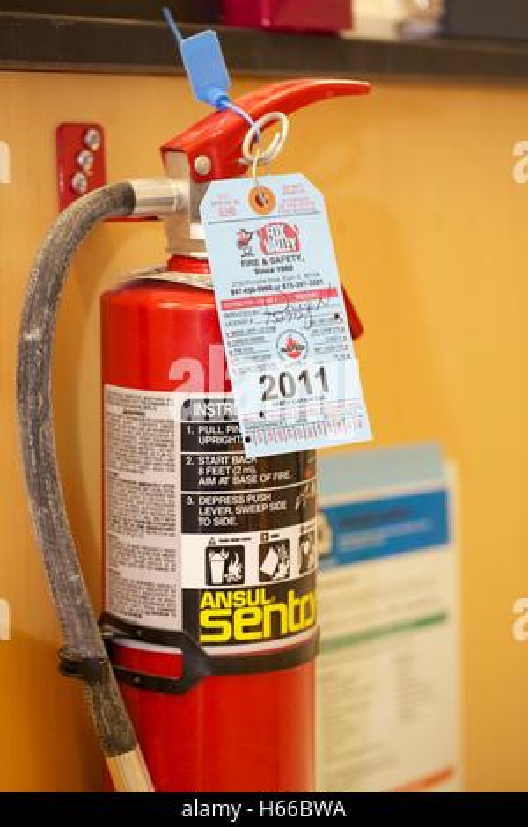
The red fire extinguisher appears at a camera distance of 43.9 in.
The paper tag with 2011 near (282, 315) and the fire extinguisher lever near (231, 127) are 4.1 in apart.
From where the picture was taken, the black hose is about 43.1 in away.
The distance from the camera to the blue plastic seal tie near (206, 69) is 44.3 in.
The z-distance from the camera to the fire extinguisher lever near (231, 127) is 44.0 in.
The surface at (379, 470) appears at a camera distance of 54.5 in.
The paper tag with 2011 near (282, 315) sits 43.8 in from the camera.
